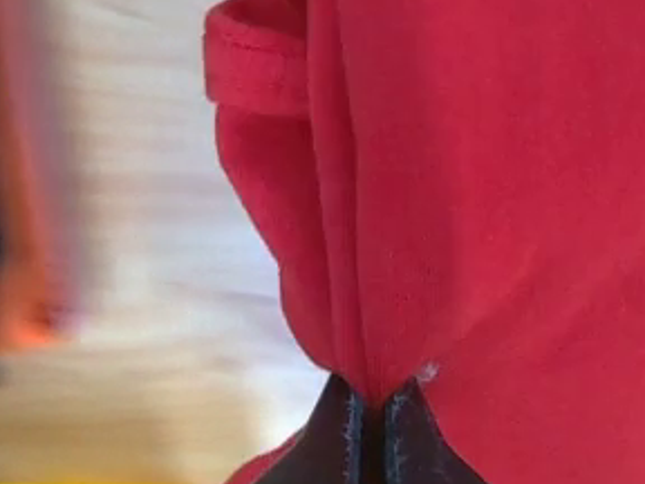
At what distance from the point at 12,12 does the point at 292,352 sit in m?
0.120

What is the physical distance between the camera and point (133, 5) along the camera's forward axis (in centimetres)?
23.7

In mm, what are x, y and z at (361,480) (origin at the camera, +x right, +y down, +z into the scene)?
(4, 26, 96)

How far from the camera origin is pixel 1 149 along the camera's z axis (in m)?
0.227

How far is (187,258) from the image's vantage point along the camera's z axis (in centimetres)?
25.7

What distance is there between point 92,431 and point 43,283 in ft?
0.202

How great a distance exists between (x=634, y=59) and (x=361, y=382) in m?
0.087

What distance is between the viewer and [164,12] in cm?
23.6

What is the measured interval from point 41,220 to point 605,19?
0.156 metres

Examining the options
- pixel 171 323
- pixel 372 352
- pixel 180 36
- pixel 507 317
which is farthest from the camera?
pixel 171 323

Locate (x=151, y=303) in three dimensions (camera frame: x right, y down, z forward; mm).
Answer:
(-50, 18, 263)

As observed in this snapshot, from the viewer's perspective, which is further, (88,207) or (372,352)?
(88,207)

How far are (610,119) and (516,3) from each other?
3.0cm

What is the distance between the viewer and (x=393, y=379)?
0.133m

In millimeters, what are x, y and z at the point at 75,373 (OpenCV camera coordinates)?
(-76, 41, 274)

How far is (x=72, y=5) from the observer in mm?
240

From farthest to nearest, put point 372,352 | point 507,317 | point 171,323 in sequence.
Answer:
point 171,323 > point 507,317 > point 372,352

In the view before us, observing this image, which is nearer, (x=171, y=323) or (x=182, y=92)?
(x=182, y=92)

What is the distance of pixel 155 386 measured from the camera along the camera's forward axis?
0.890 ft

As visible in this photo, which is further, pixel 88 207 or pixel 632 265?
pixel 88 207

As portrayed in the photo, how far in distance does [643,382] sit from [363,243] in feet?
0.263

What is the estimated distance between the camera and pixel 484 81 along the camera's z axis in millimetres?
149

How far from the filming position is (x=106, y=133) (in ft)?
0.818
